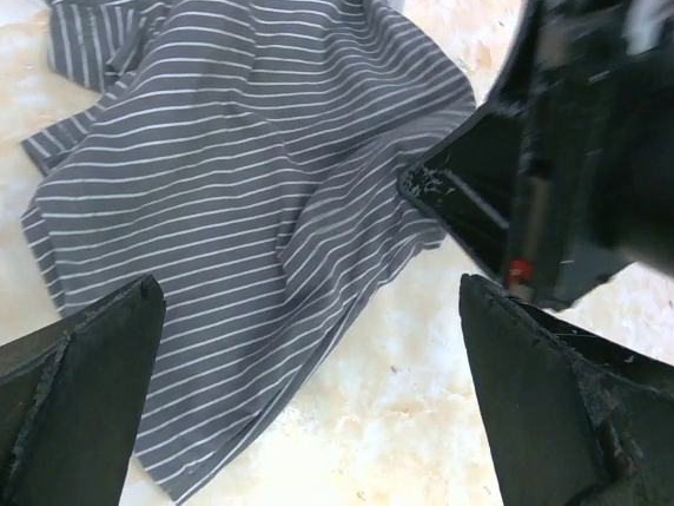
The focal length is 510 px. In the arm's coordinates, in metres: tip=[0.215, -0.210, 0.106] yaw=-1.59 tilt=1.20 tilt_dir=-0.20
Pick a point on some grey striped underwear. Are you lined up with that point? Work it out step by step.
Grey striped underwear: at (278, 90)
Going straight down, the gripper lands at: (225, 318)
Offset right in the image ≈ 0.018 m
Offset up in the image ≈ 0.113 m
Image right, in the arm's axes = (cos(yaw), sin(yaw)) = (cos(-1.59), sin(-1.59)) = (-0.019, -1.000)
Image up, in the arm's axes = (-sin(yaw), cos(yaw)) = (1.000, -0.019)
Move = offset right × image right + offset up × image up = 0.018 × (-0.019, -1.000) + 0.113 × (1.000, -0.019) = (0.113, -0.020) m
Target = tip + move = (0.215, -0.210) + (0.113, -0.020) = (0.328, -0.230) m
Length of the move = √(0.113² + (-0.020)²) = 0.115 m
Lined up (within 0.02 m)? 0.115 ≥ 0.02, so no
